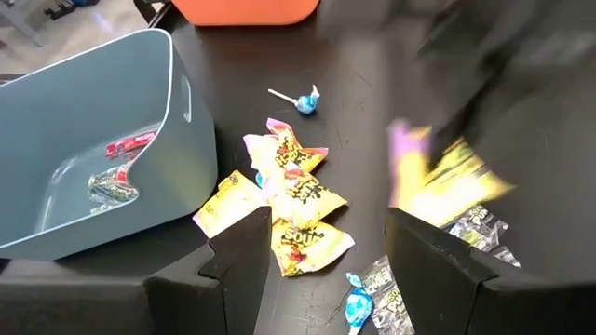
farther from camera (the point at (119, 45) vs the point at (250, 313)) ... The point at (119, 45).
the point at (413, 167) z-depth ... 296 millimetres.
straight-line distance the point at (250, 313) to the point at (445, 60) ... 370 millimetres.
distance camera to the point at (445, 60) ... 353 millimetres.
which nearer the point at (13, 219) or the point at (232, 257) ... The point at (232, 257).
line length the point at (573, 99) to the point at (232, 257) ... 368 millimetres.
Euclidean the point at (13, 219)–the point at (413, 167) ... 456 millimetres.
